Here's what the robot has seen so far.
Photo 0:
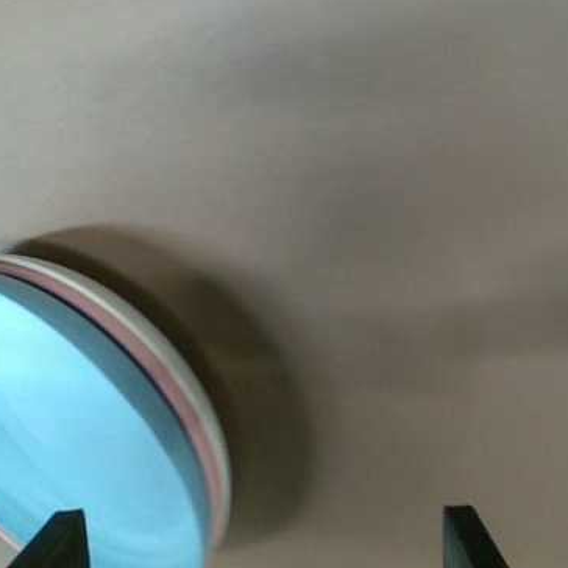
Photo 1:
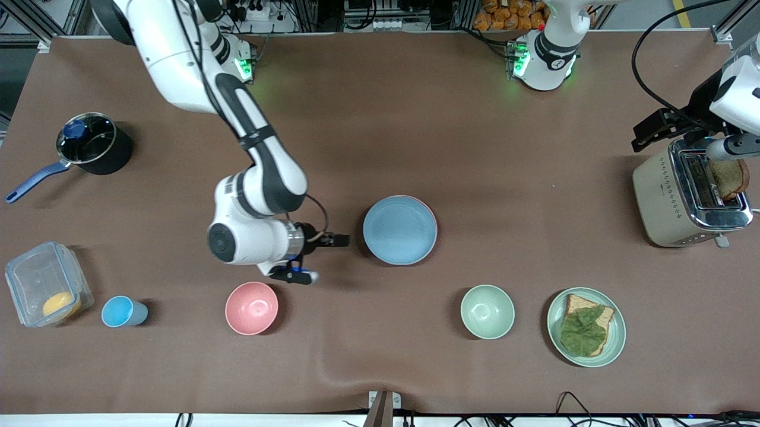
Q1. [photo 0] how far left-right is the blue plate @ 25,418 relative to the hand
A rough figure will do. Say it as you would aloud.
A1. left: fourteen centimetres

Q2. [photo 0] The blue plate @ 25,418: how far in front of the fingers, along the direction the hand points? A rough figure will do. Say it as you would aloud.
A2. seventeen centimetres

